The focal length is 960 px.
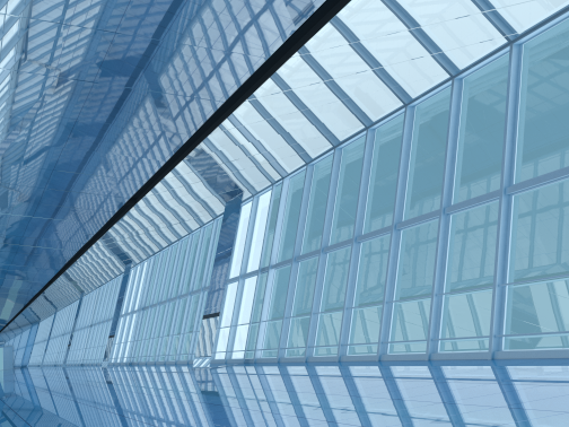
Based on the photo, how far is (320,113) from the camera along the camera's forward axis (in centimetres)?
1567

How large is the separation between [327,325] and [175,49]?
2843 centimetres

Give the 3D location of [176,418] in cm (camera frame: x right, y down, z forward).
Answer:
(-112, 207, 1080)

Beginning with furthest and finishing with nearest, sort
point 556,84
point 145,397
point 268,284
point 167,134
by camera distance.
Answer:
point 556,84 → point 268,284 → point 145,397 → point 167,134

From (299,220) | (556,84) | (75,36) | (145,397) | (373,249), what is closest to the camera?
(75,36)

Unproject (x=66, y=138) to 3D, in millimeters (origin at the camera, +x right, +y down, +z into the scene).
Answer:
(-3351, -1171, 14888)

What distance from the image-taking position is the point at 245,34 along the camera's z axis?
9.69 metres

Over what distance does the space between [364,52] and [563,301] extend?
30.8 meters

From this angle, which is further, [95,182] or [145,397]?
[95,182]

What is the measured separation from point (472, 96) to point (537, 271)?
804 centimetres

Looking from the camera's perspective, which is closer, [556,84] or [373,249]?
[373,249]

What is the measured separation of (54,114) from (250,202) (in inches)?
503

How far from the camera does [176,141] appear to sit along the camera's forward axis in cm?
1461

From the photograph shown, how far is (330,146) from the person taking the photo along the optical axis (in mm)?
21454

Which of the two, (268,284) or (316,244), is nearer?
(268,284)

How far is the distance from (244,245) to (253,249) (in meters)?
0.26

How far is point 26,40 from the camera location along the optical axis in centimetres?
1037

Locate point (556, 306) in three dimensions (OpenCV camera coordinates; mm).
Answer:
(10896, 3585, 39753)

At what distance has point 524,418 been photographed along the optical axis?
6.79m

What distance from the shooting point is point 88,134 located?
14563 mm

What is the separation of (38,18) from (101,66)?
1519mm

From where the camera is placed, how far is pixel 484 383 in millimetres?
9951

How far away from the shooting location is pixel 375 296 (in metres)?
37.1
